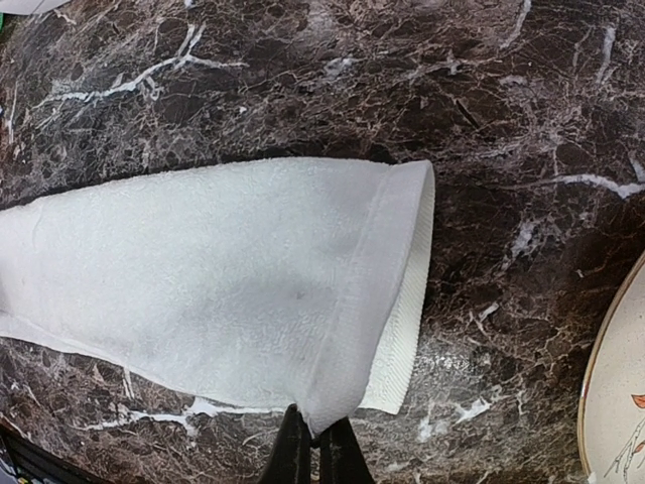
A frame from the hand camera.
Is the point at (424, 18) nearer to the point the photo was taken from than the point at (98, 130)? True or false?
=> True
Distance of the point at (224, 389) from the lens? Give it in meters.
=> Approx. 0.188 m
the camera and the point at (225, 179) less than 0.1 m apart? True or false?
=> False
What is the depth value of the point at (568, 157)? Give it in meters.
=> Approx. 0.133 m
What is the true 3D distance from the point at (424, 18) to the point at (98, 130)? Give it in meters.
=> Approx. 0.221 m
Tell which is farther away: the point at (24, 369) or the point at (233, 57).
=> The point at (24, 369)
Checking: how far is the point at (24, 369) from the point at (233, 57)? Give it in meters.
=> Approx. 0.369 m
